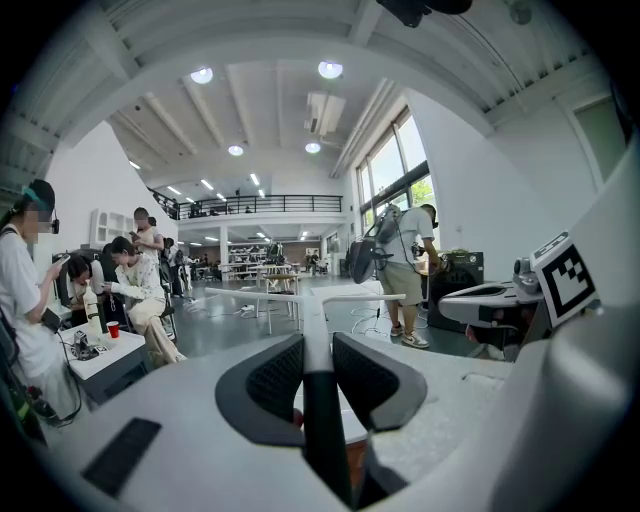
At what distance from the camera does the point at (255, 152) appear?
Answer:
approx. 5.36m
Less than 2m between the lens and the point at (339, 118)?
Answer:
no
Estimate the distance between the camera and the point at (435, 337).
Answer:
approx. 1.28m
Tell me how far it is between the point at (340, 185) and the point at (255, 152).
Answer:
approx. 3.92m
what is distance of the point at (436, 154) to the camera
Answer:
approx. 1.95m
